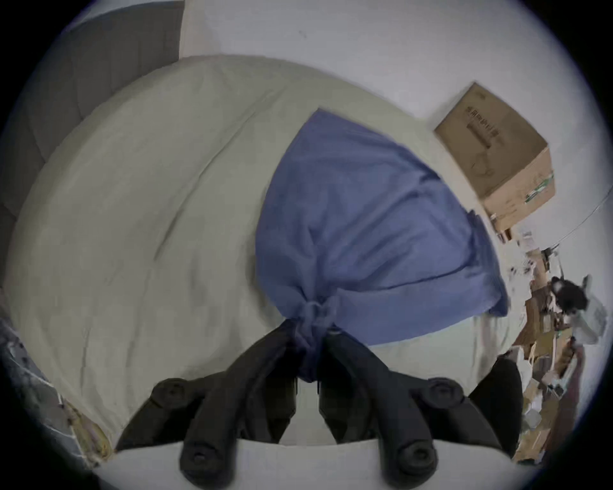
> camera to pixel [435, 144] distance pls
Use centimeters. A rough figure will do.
60 centimeters
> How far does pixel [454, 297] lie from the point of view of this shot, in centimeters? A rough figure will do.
21 centimeters
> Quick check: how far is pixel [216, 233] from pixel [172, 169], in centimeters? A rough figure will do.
10 centimeters
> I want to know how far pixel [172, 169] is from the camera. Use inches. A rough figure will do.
6 inches
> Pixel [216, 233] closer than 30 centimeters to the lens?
Yes
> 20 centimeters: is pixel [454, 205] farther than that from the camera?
Yes
